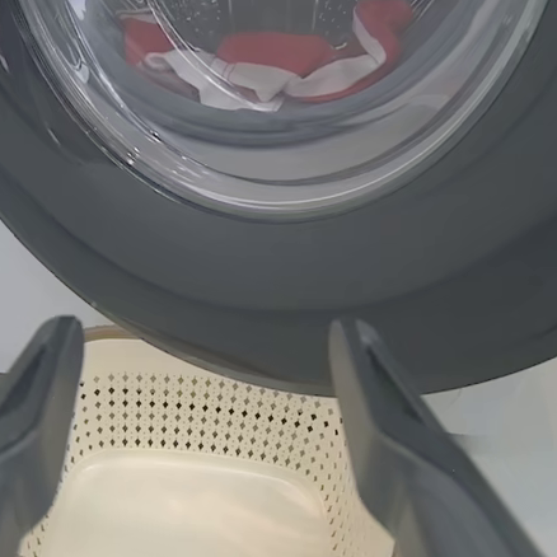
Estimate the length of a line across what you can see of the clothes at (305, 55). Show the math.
Real span ≈ 18.5 cm
Endpoints: (138, 66), (400, 49)
Apparent span = √((400 − 138)² + (66 − 49)²) = 263 px
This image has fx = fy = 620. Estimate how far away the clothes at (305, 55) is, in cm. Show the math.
Depth = focal length × real span / apparent span = 620 × 18.5 / 263 = 43.6 cm
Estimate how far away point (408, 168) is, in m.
0.41
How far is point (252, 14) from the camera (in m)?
0.45
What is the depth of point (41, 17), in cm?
39.9
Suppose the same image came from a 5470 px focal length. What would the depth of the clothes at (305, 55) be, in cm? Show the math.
Depth = focal length × real span / apparent span = 5470 × 18.5 / 263 = 384.8 cm
